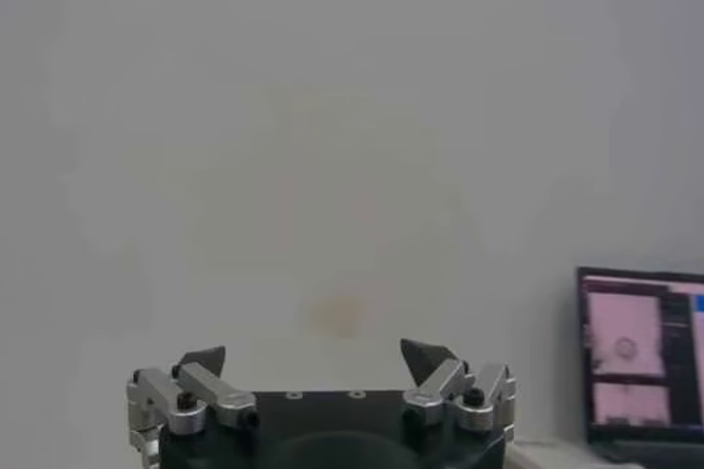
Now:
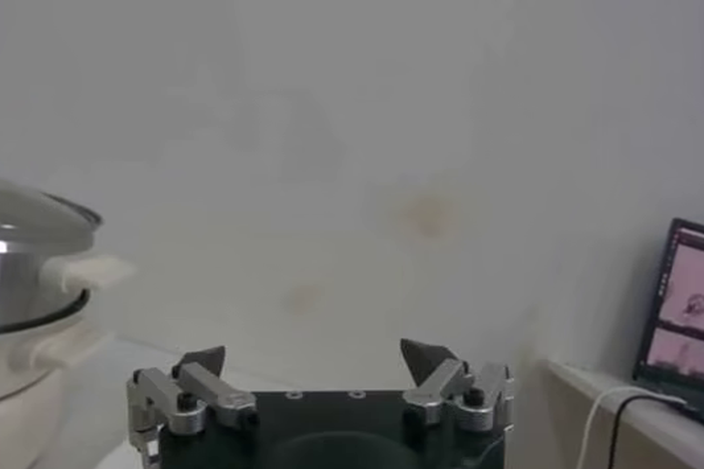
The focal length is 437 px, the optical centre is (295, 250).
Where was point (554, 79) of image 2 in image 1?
[427, 158]
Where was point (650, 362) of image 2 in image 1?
[600, 421]
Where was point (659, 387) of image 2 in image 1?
[615, 450]
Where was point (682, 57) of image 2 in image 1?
[535, 118]
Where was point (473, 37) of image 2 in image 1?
[341, 133]
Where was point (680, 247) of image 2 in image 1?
[592, 295]
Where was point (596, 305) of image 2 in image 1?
[532, 370]
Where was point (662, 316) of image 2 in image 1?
[596, 370]
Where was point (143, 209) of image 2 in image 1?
[29, 373]
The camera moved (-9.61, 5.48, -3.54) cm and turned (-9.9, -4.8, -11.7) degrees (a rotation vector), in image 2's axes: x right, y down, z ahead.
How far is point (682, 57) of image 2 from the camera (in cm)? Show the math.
Match in image 1: (535, 118)
Lens distortion: small
With the camera's turn undone = (535, 118) rotated by (9.9, 4.8, 11.7) degrees = (635, 84)
Parallax in x = 635 − 682 = -47 px
Pixels from centre = 635 − 295 = 340 px
Depth = (focal length × move right − pixels from centre × move ahead) / parallax = (437 × (-9.61) − 340 × (-3.54)) / (-47) = (-4199.57 − (-1203.6)) / (-47) = -2995.97 / (-47) = 63.7 cm
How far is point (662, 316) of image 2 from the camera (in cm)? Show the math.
Match in image 1: (596, 370)
Lens distortion: small
With the camera's turn undone = (596, 370) rotated by (9.9, 4.8, 11.7) degrees = (614, 359)
Parallax in x = 614 − 662 = -48 px
Pixels from centre = 614 − 295 = 319 px
Depth = (focal length × move right − pixels from centre × move ahead) / parallax = (437 × (-9.61) − 319 × (-3.54)) / (-48) = (-4199.57 − (-1129.26)) / (-48) = -3070.31 / (-48) = 64.0 cm
